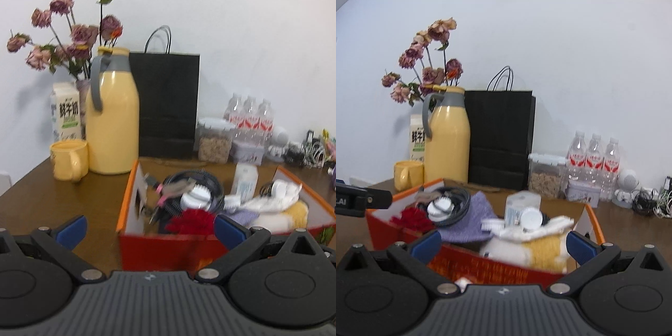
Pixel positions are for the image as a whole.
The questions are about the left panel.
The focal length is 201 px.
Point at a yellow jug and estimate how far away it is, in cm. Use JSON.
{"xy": [112, 122], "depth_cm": 44.2}
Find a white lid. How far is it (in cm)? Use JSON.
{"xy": [196, 197], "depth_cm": 25.0}
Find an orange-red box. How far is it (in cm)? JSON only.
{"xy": [165, 252], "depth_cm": 19.1}
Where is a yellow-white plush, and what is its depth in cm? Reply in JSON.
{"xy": [286, 216], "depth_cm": 23.0}
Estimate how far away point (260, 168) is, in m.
0.392
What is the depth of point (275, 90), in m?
0.622
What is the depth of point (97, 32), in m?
0.421
